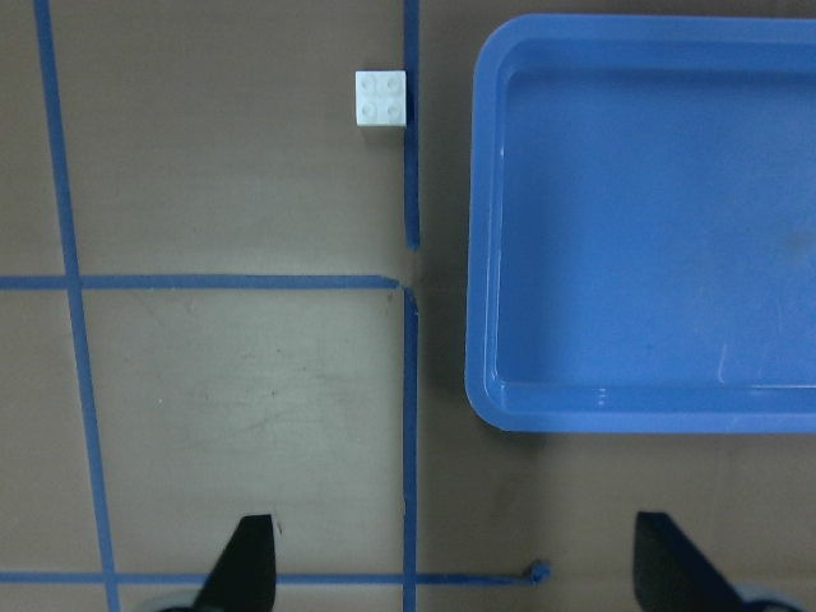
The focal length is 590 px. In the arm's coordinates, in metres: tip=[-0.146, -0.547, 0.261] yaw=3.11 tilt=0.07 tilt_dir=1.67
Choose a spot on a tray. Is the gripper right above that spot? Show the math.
Tray: pixel (641, 274)
Going straight down, the gripper lands at: (427, 319)
Gap right in the picture ≈ 0.154 m
Gap up in the picture ≈ 0.030 m
Picture right, in the arm's axes = (cos(yaw), sin(yaw)) = (cos(3.11), sin(3.11)) = (-1.000, 0.032)
Picture up, in the arm's axes = (-sin(yaw), cos(yaw)) = (-0.032, -1.000)
Move = gap right · picture right + gap up · picture up = 0.154 · (-1.000, 0.032) + 0.030 · (-0.032, -1.000) = (-0.155, -0.025) m
Goal = tip + move = (-0.146, -0.547) + (-0.155, -0.025) = (-0.301, -0.572) m
Length of the move = √((-0.155)² + (-0.025)²) = 0.157 m
Lined up (within 0.02 m)? 0.157 ≥ 0.02, so no
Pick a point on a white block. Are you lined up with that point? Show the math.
White block: pixel (380, 88)
Going straight down, the gripper lands at: (427, 319)
Gap right in the picture ≈ -0.028 m
Gap up in the picture ≈ 0.156 m
Picture right, in the arm's axes = (cos(yaw), sin(yaw)) = (cos(3.11), sin(3.11)) = (-1.000, 0.032)
Picture up, in the arm's axes = (-sin(yaw), cos(yaw)) = (-0.032, -1.000)
Move = gap right · picture right + gap up · picture up = -0.028 · (-1.000, 0.032) + 0.156 · (-0.032, -1.000) = (0.023, -0.157) m
Goal = tip + move = (-0.146, -0.547) + (0.023, -0.157) = (-0.123, -0.704) m
Length of the move = √(0.023² + (-0.157)²) = 0.159 m
Lined up (within 0.02 m)? 0.159 ≥ 0.02, so no
